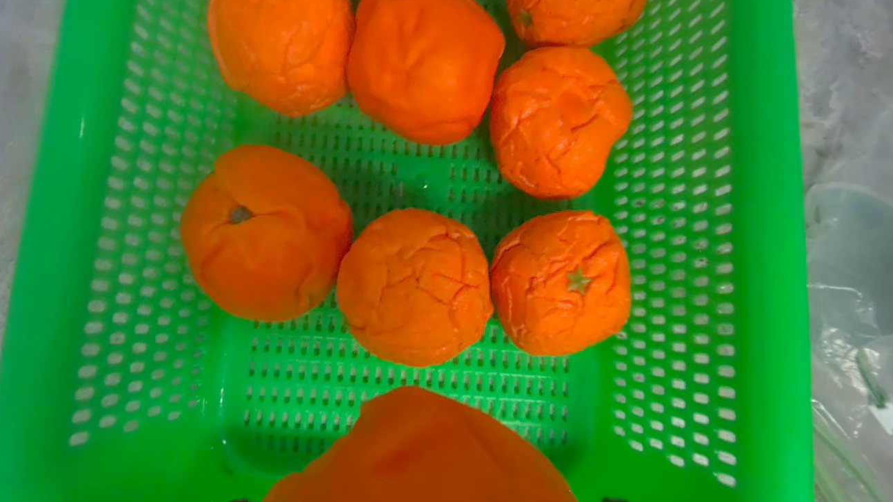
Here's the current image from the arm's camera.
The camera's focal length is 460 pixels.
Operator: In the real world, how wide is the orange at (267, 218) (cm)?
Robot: About 6.4 cm.
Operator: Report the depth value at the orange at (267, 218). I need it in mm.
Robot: Approximately 183 mm.
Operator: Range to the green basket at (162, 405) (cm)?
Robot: Depth: 20.0 cm.
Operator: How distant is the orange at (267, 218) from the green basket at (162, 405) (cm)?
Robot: approx 9.2 cm
